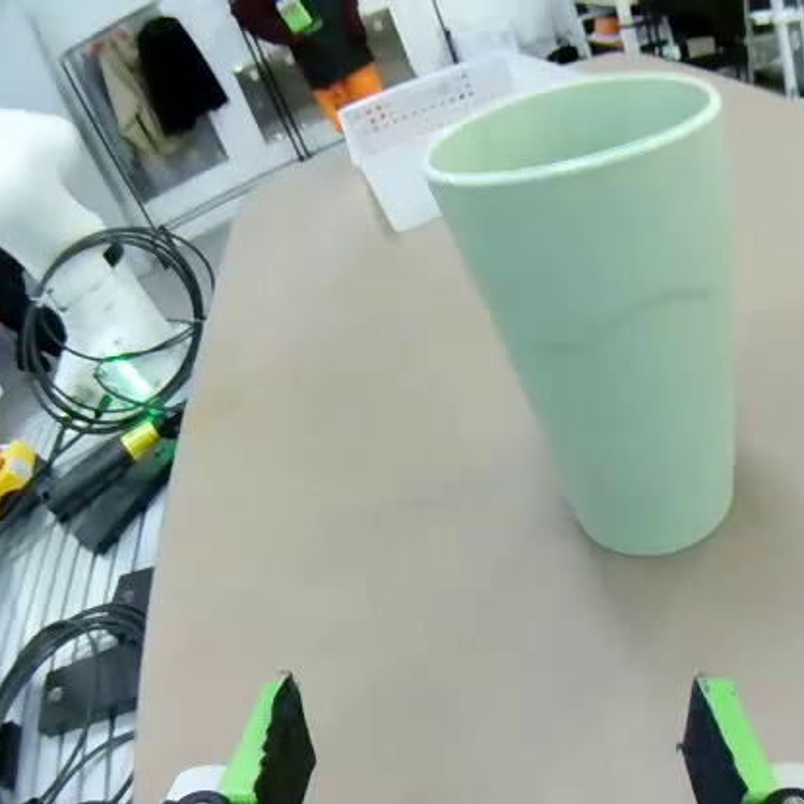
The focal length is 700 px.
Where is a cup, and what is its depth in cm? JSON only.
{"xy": [618, 310], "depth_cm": 17.8}
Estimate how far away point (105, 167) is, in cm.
324.7
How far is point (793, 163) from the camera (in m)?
0.465
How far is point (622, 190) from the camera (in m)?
0.153
